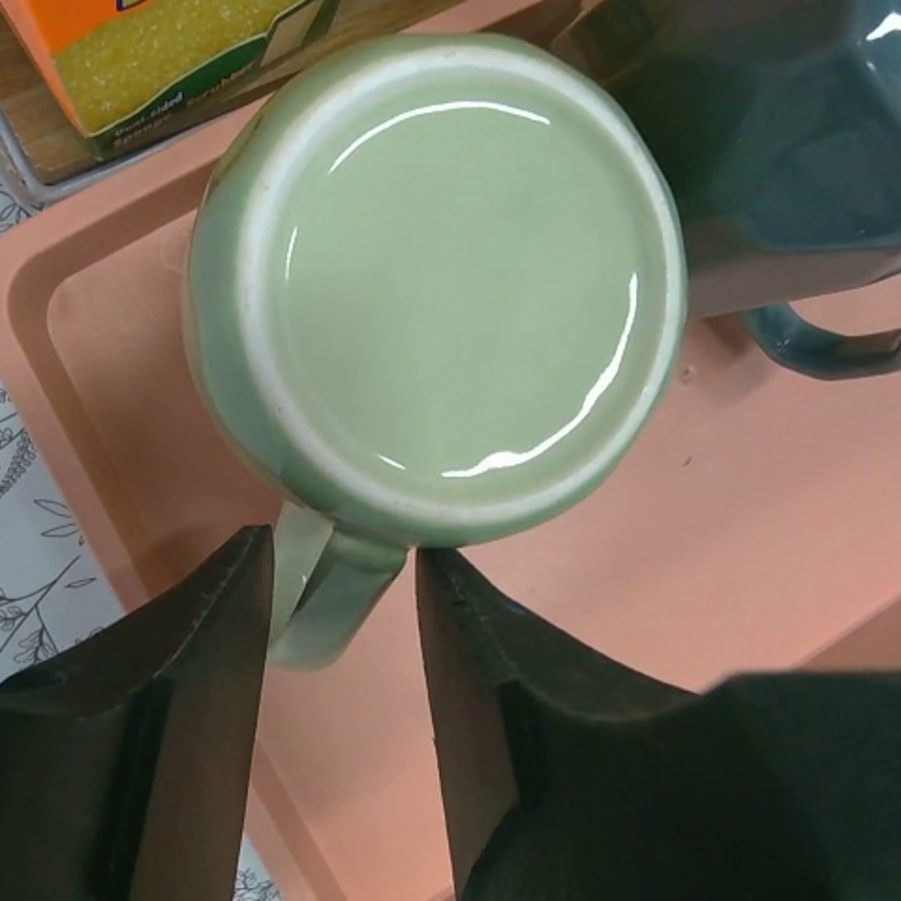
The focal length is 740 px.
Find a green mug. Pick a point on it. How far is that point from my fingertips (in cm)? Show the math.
Where the fingertips would meet: at (342, 546), depth ≈ 14.9 cm
Green mug: at (436, 276), depth ≈ 11.0 cm
Ahead = object depth - fingertip depth = 11.0 - 14.9 = -3.9 cm
Right of the fingertips ≈ 1.4 cm
Down from the fingertips ≈ -4.5 cm
Straight-line distance = √(ahead² + right² + down²) = √((-3.9)² + 1.4² + (-4.5)²) = 6.1 cm
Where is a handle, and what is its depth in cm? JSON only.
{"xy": [824, 355], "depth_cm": 19.6}
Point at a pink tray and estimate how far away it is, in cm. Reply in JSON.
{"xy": [779, 526], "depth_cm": 23.3}
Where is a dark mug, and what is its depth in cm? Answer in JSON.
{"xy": [800, 122], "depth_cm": 11.1}
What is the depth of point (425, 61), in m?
0.104
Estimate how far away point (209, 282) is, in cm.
10.4
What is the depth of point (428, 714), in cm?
21.3
